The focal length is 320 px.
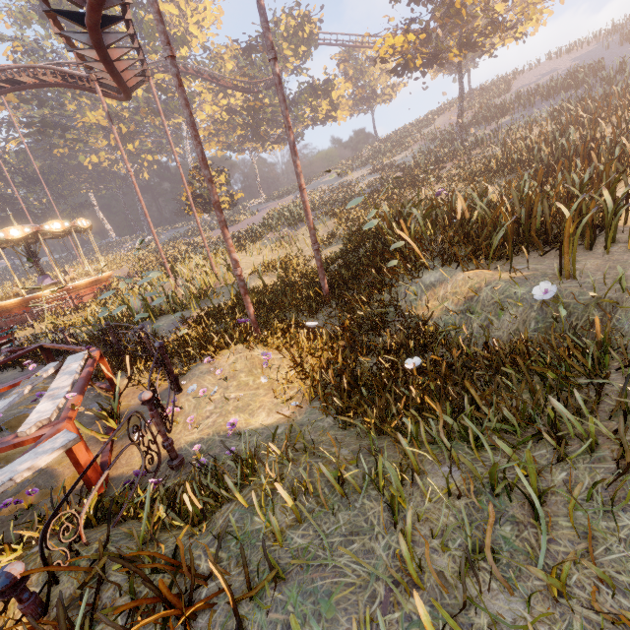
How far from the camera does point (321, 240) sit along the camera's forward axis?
18625 mm

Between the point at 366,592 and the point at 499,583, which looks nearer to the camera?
the point at 499,583

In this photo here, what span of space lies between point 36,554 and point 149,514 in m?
0.87

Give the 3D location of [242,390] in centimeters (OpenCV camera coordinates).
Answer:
(-127, 132, 552)

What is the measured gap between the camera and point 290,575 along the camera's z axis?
180cm

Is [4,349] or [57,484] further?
[4,349]

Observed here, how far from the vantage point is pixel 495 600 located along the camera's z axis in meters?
1.44

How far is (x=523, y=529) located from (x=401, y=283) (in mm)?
4457

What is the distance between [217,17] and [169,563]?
224 feet

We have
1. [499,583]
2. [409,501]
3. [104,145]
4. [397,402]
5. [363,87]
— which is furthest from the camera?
[104,145]

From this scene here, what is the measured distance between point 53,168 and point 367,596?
71.8 meters

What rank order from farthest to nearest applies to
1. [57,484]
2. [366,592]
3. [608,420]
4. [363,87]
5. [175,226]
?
[175,226], [363,87], [57,484], [608,420], [366,592]

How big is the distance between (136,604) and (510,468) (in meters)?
2.33

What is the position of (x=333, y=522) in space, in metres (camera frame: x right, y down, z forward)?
(0.12, 1.37, 2.08)

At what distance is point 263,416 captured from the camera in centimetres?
501

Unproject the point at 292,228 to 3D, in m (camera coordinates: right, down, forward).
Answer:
(-1.64, -6.37, 23.30)

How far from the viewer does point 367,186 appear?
2709 cm

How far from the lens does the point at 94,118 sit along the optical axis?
4356 centimetres

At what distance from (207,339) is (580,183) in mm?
10670

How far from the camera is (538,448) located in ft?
7.19

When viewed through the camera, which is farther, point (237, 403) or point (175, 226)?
point (175, 226)

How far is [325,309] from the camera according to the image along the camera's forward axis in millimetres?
7699

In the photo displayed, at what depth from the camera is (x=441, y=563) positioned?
1650mm
